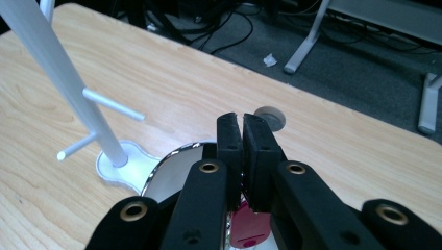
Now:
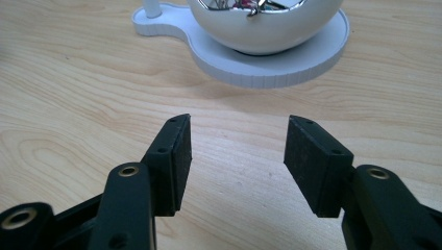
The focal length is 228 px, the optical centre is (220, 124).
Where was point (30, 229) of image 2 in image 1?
on the gripper
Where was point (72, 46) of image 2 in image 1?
[29, 180]
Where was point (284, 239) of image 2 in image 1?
out of view
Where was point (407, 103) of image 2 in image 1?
out of view
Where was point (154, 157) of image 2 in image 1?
on the gripper
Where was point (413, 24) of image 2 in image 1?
hidden
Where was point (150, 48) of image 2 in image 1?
[110, 206]
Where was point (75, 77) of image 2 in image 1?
[24, 238]
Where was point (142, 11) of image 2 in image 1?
[105, 155]
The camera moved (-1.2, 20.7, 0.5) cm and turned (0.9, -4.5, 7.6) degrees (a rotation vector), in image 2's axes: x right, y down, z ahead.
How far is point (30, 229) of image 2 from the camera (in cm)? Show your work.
Same point in image 1: it moves with the camera, so can't triangulate
Depth by eye ≈ 5.1 cm
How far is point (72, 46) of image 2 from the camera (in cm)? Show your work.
Same point in image 1: (29, 180)
Lens distortion: small
Without the rotation = (29, 180) rotated by (-0.9, 4.5, -7.6) degrees = (65, 203)
Disparity in y = 203 − 46 = 157 px
Pixels from centre = 203 − 124 = 79 px
Depth = (focal length × move down − pixels from centre × move ahead) ÷ disparity = (228 × 20.7 − 79 × 0.5) ÷ 157 = (4719.6 − 39.5) ÷ 157 = 4680.1 ÷ 157 = 29.8 cm
